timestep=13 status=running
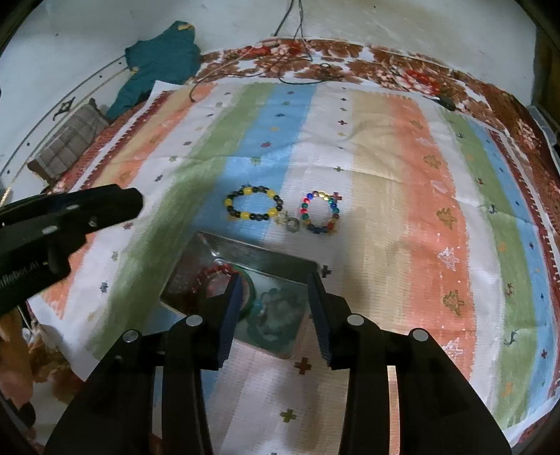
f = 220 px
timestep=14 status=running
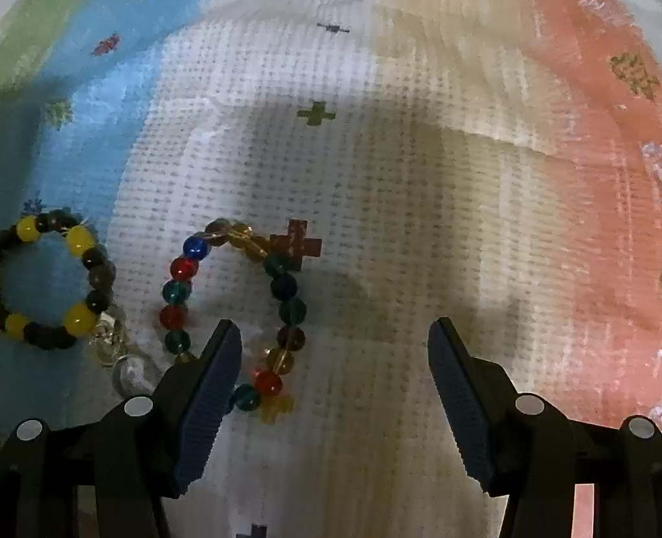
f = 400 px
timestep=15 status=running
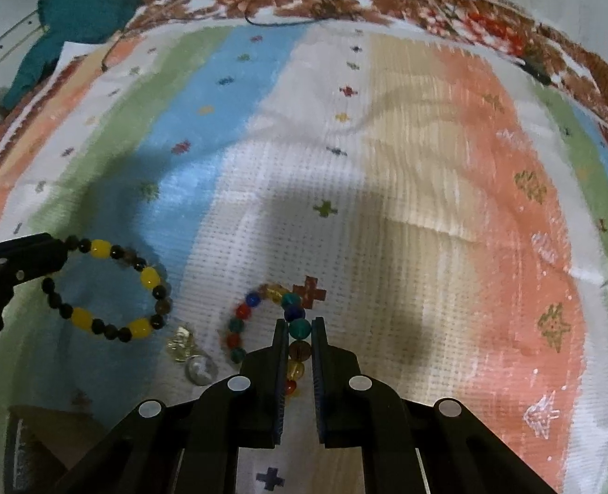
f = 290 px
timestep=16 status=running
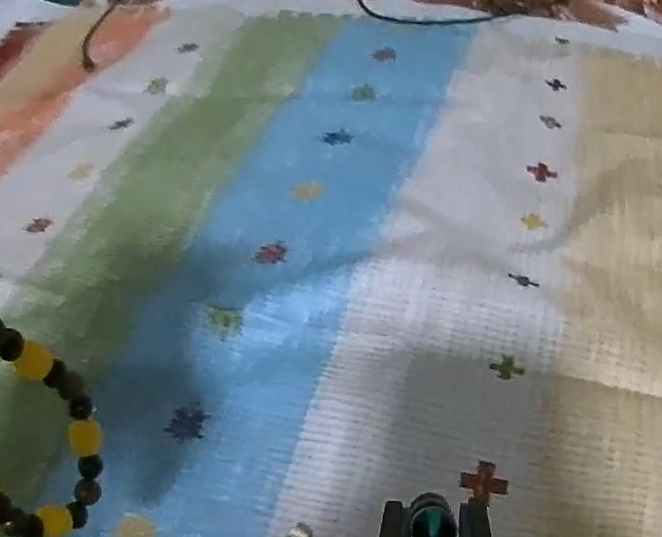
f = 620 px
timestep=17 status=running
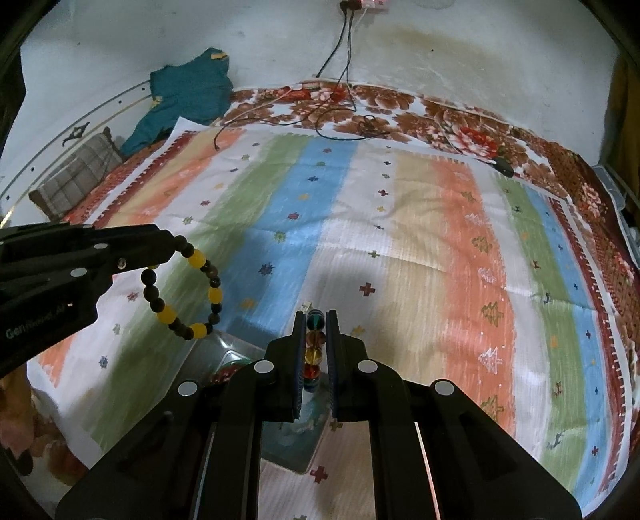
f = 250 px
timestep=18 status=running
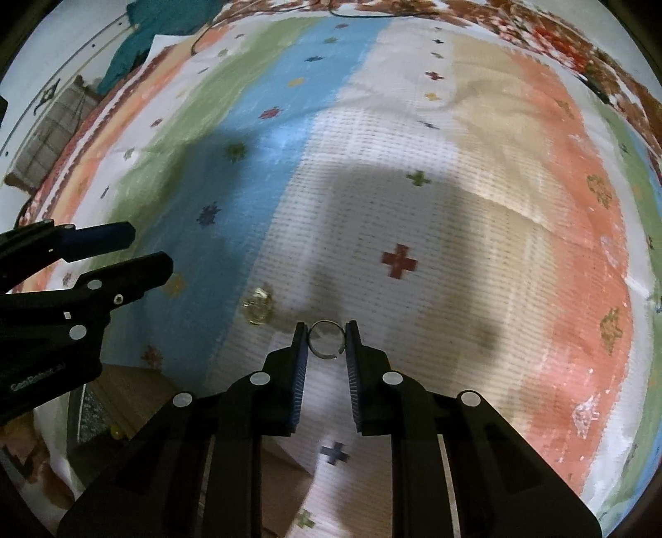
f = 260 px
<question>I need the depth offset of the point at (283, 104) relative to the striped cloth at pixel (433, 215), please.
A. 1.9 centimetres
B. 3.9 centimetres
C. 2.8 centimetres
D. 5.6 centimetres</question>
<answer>D.</answer>
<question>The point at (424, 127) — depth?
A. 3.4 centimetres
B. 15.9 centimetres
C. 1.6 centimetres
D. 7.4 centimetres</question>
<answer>B.</answer>
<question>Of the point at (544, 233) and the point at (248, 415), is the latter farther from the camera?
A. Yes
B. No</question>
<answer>B.</answer>
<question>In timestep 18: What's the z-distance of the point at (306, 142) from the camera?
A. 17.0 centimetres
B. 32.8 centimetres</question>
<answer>A.</answer>
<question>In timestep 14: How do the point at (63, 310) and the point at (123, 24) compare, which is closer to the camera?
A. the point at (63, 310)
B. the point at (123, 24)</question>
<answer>A.</answer>
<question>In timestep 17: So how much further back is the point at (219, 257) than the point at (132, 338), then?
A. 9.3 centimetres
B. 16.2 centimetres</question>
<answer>A.</answer>
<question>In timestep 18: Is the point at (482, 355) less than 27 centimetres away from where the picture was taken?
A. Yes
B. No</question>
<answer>A.</answer>
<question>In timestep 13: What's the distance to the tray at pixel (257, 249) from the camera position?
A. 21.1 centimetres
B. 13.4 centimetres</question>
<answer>A.</answer>
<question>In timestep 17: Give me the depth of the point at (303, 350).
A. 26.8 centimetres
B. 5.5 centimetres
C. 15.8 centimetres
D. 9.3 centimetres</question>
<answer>D.</answer>
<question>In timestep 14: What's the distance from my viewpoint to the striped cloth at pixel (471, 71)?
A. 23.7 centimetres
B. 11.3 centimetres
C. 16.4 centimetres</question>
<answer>C.</answer>
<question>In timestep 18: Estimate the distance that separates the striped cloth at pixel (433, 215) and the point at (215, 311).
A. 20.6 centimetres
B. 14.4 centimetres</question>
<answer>B.</answer>
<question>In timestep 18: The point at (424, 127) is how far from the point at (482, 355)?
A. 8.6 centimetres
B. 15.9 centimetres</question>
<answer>B.</answer>
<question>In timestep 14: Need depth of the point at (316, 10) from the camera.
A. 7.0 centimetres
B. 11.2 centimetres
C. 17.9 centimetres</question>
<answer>C.</answer>
